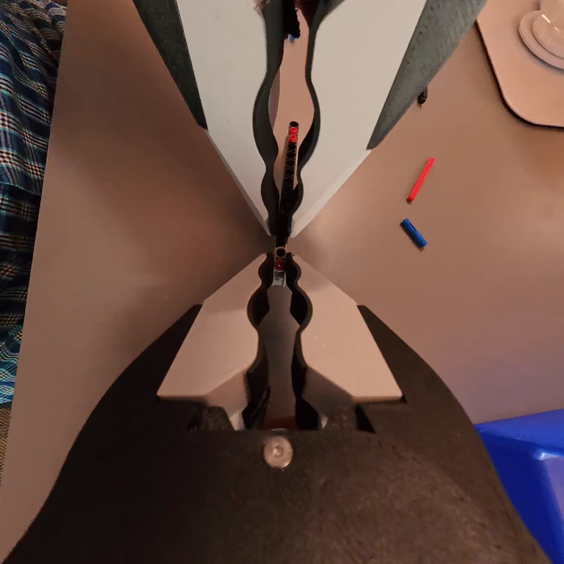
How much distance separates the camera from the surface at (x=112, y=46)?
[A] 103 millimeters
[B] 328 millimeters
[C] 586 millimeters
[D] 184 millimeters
[D]

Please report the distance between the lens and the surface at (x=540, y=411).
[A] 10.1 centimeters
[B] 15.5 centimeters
[B]

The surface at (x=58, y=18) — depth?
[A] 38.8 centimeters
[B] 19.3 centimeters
[B]

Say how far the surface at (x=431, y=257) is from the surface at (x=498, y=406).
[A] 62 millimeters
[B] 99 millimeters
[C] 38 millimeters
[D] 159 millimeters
[B]

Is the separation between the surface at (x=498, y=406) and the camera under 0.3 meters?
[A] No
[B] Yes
[B]

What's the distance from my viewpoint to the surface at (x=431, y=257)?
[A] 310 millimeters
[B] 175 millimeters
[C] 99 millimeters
[B]

